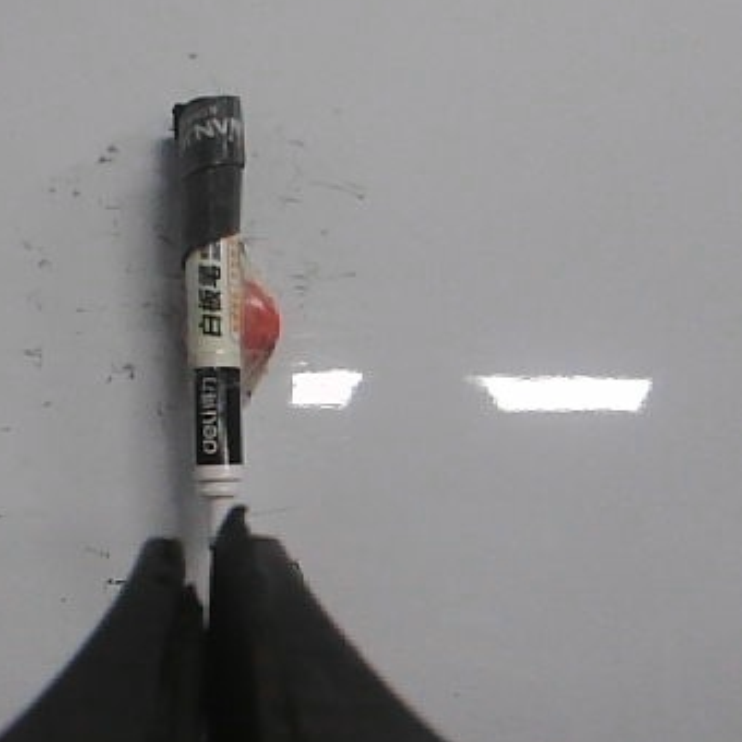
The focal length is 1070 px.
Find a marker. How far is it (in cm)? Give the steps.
Position in the image: (208, 125)
Opposite edges: (207, 96), (230, 504)
Size in pixels = sqrt((230 - 207)^2 + (504 - 96)^2) = 409 px
True size: about 11.6 cm
Distance = focal length * true size / size in pixels = 1070 * 11.6 / 409 = 30.3 cm
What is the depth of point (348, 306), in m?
0.33
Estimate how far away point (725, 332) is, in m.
0.33
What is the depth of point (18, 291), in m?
0.34
